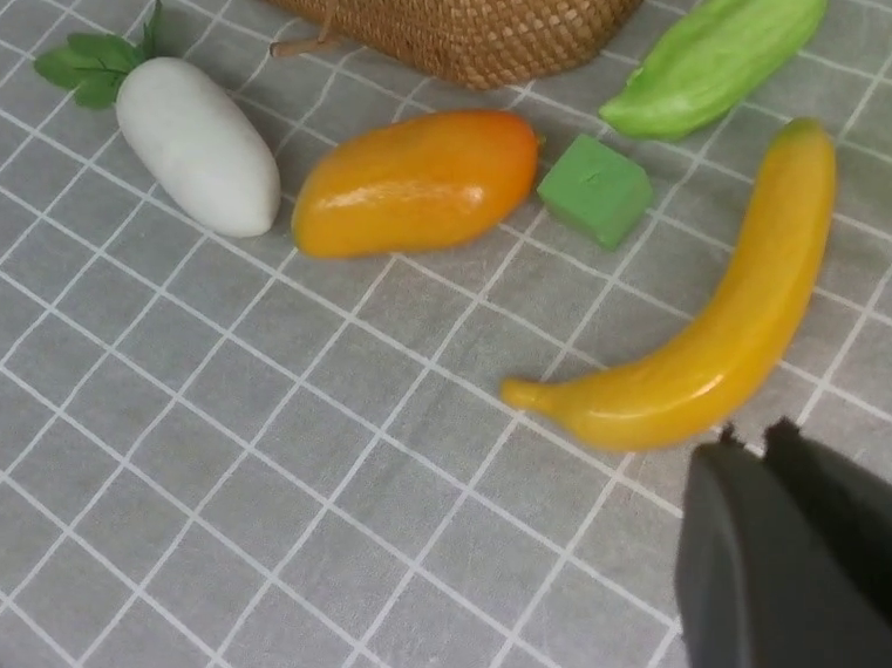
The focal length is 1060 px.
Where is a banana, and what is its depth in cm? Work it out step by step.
Pixel: (716, 327)
Edge pixels: (575, 436), (833, 203)
Size in the image = √((833 − 575)² + (436 − 203)²) = 348 px
Real size ≈ 15.0 cm
Depth = focal length × real size / size in the image = 1060 × 15.0 / 348 = 45.7 cm
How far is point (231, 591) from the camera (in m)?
0.466
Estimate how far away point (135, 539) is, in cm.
49.0
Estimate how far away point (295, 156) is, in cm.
58.0
